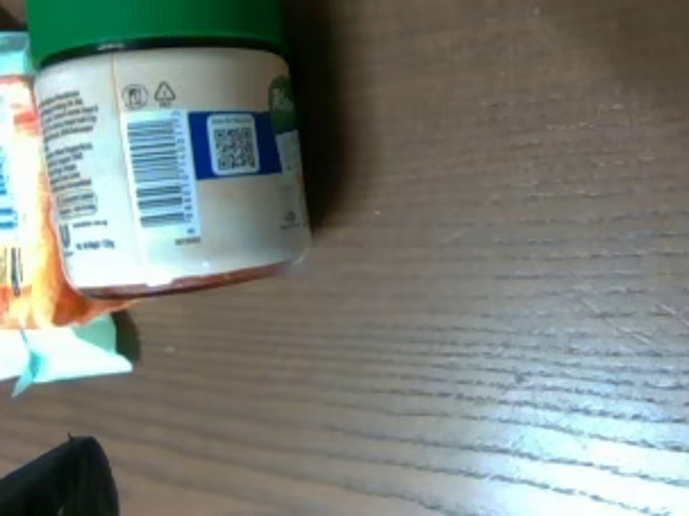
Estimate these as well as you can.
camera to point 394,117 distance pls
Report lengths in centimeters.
21.9 centimeters
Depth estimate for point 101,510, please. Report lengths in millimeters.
102 millimeters
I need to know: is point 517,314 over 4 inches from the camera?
yep
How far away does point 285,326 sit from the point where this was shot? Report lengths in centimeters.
25.2 centimeters
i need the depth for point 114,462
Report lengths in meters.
0.303 meters
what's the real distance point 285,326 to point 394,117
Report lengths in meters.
0.080 meters
